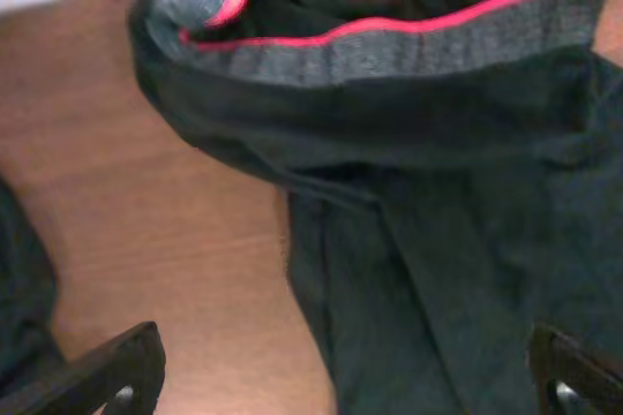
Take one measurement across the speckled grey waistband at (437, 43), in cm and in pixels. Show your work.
Actual size ≈ 30.0 cm
Opposite edges: (164, 52), (592, 38)
Size in the image = √((592 − 164)² + (52 − 38)²) = 428 px
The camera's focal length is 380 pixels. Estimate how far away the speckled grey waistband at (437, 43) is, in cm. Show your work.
Depth = focal length × actual size / size in the image = 380 × 30.0 / 428 = 26.6 cm
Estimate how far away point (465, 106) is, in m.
0.27
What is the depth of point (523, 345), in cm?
26.8
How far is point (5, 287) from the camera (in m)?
0.28
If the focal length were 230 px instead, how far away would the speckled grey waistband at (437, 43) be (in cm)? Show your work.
Depth = focal length × actual size / size in the image = 230 × 30.0 / 428 = 16.1 cm
